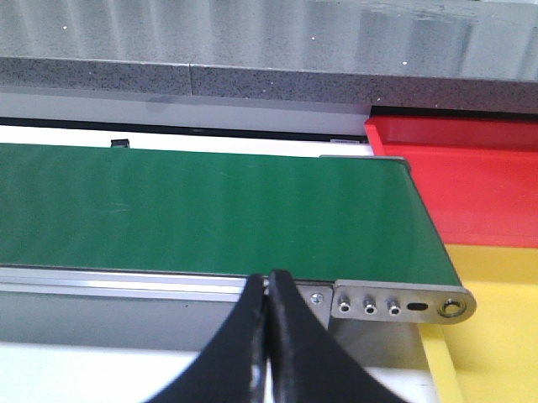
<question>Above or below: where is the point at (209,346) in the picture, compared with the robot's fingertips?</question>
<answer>The point at (209,346) appears below the robot's fingertips in the picture.</answer>
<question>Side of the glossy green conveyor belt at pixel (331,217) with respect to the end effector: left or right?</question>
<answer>For the glossy green conveyor belt at pixel (331,217), it's right.</answer>
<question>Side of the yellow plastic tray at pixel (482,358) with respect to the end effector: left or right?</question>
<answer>For the yellow plastic tray at pixel (482,358), it's right.</answer>
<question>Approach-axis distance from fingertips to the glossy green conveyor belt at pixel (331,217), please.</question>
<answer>Looks like 16.9cm.</answer>
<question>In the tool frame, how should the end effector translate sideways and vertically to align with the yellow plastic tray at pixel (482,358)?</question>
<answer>Aligning the claw with the yellow plastic tray at pixel (482,358) in the gripper's frame takes 13.9cm right and 13.0cm down.</answer>
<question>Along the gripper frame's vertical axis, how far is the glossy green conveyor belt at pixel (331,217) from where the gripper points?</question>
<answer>The up/down move of the end effector in its own frame that lines it up with the glossy green conveyor belt at pixel (331,217) is 4.9cm down.</answer>
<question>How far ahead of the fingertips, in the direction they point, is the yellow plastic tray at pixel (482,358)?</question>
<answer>About 12.3cm, forward only.</answer>
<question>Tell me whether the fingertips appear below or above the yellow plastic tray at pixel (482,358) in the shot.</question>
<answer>In the shot, the fingertips are above the yellow plastic tray at pixel (482,358).</answer>
